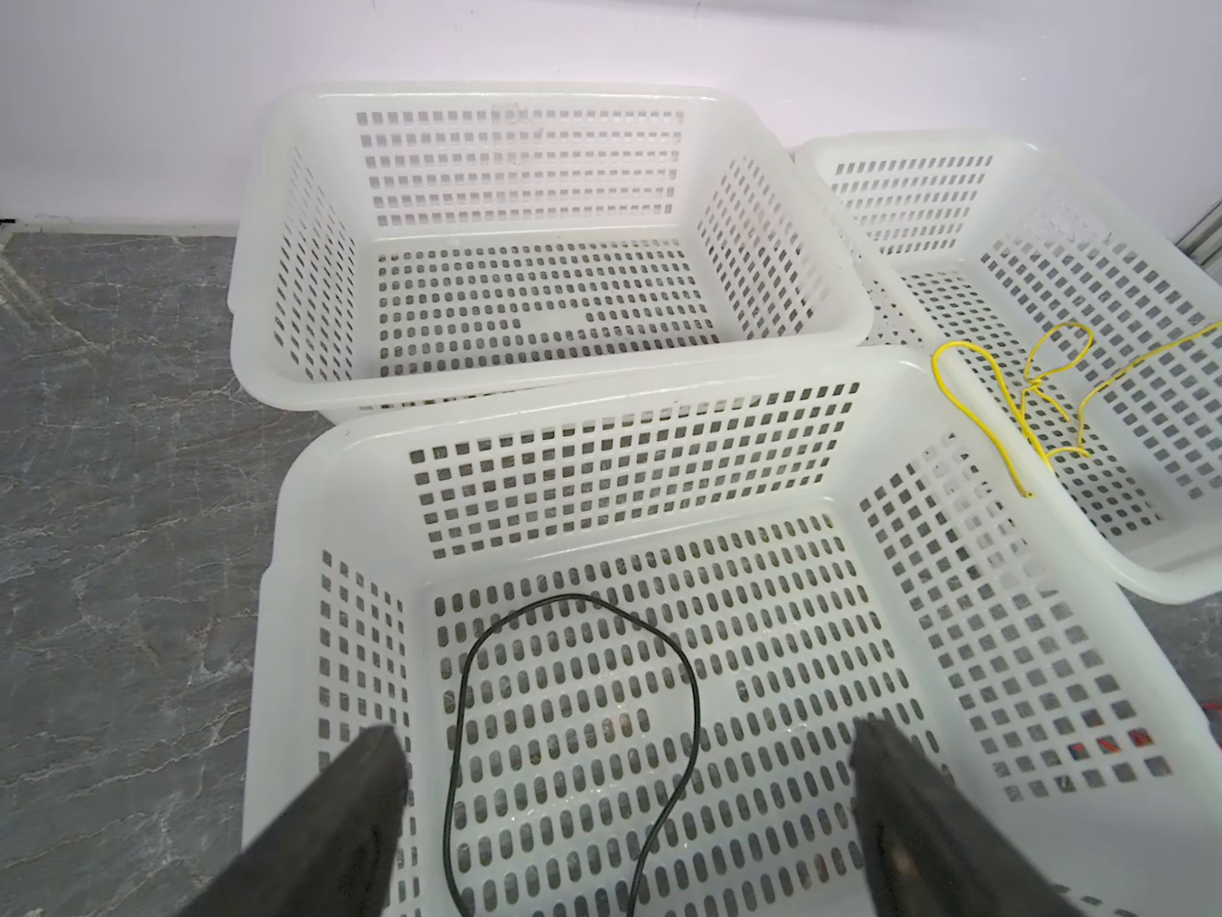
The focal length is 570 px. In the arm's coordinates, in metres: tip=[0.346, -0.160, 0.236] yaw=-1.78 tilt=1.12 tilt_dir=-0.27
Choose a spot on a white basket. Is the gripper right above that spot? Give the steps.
White basket: at (818, 531)
Spot straight below the gripper: (546, 850)
Error right in the picture ≈ 0.165 m
Error up in the picture ≈ 0.161 m
Picture right, in the arm's axes = (cos(yaw), sin(yaw)) = (cos(-1.78), sin(-1.78)) = (-0.208, -0.978)
Picture up, in the arm's axes = (-sin(yaw), cos(yaw)) = (0.978, -0.208)
Move = error right · picture right + error up · picture up = 0.165 · (-0.208, -0.978) + 0.161 · (0.978, -0.208) = (0.123, -0.195) m
Target = tip + move = (0.346, -0.160) + (0.123, -0.195) = (0.469, -0.355) m
Length of the move = √(0.123² + (-0.195)²) = 0.231 m
Lined up (within 0.02 m)? 0.231 ≥ 0.02, so no
